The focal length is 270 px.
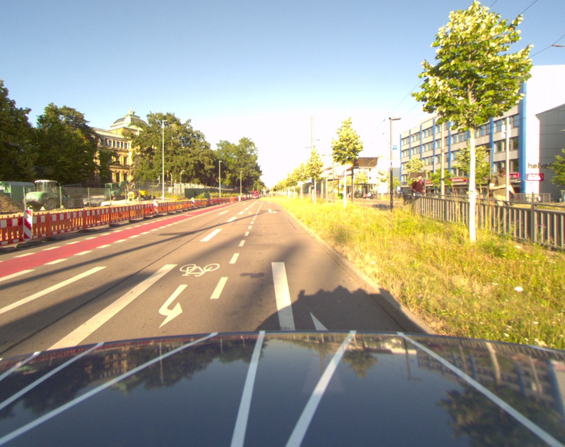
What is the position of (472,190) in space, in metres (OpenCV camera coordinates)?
(4.04, -0.74, 6.07)

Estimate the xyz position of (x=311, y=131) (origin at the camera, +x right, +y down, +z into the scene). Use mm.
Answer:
(3076, -10021, 28840)

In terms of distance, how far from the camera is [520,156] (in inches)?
1624

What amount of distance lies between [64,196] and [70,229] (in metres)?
17.1

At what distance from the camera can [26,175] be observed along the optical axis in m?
35.0

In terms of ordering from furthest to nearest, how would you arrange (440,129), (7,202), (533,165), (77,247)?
(533,165) > (7,202) > (77,247) > (440,129)

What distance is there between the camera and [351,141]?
595 inches

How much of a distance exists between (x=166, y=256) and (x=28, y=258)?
441 cm

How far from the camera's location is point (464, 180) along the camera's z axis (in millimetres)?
52734

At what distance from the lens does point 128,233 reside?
12.2m

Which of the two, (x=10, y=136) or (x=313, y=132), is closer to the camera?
(x=313, y=132)

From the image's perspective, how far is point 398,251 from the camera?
6.93m

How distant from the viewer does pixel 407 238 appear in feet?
25.9

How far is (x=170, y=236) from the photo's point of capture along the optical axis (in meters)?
10.9

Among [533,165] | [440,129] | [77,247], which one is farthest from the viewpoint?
[533,165]

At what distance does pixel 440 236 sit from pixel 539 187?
4726cm

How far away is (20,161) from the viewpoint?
3350 centimetres

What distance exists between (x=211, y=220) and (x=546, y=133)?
4999 centimetres

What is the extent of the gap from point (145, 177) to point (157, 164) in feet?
43.2

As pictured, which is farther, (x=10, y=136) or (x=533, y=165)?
(x=533, y=165)

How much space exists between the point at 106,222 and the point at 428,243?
15.0 meters

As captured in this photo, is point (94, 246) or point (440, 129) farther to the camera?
point (94, 246)

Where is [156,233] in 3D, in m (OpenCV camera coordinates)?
(-5.78, 0.45, 11.90)
